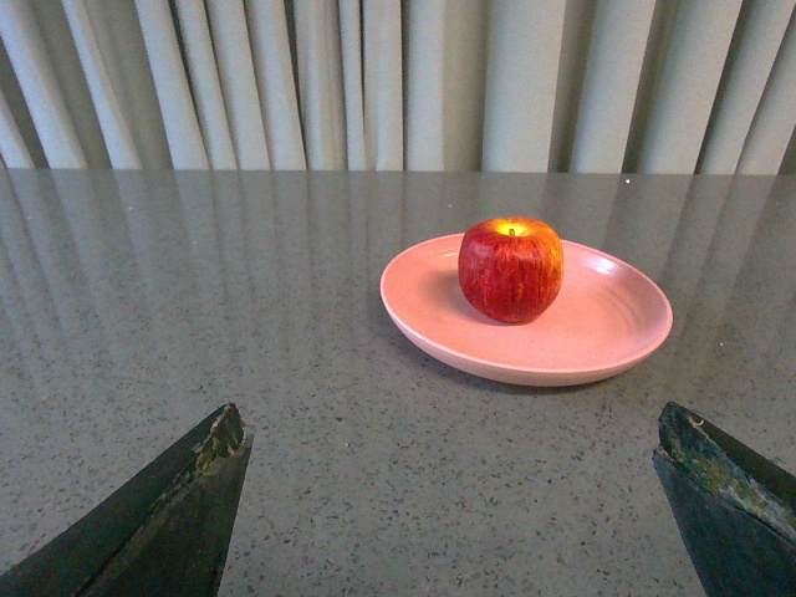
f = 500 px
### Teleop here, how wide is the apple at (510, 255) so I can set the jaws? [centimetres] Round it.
About 7 cm

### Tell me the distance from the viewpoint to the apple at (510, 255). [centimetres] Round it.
About 31 cm

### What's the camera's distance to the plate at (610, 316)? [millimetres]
About 352 mm

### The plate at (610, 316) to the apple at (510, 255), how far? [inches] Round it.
About 4 in

